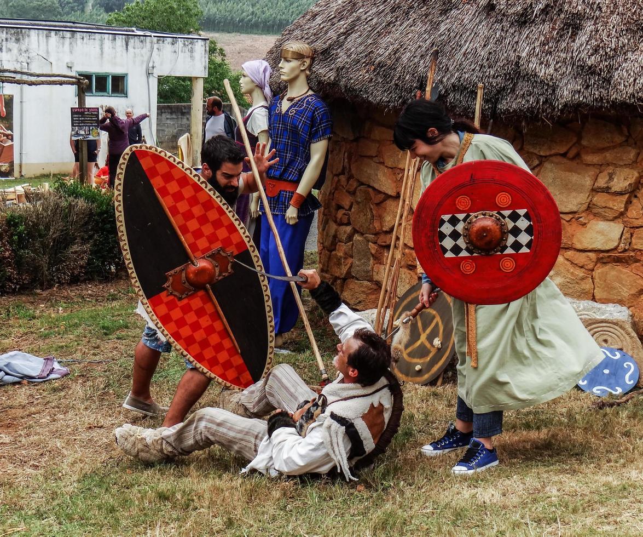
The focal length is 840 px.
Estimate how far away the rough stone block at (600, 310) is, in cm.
512.9
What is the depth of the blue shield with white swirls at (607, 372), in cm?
494.5
